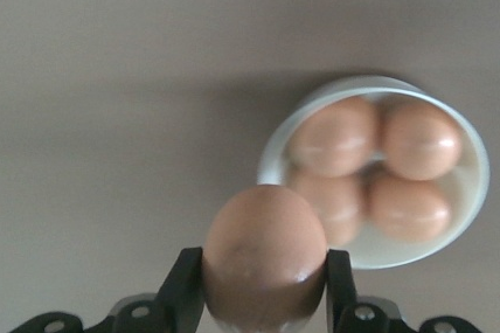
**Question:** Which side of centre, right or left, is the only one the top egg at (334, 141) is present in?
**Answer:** right

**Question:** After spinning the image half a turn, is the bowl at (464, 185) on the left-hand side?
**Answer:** yes

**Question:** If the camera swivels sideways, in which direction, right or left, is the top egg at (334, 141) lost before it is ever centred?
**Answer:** left

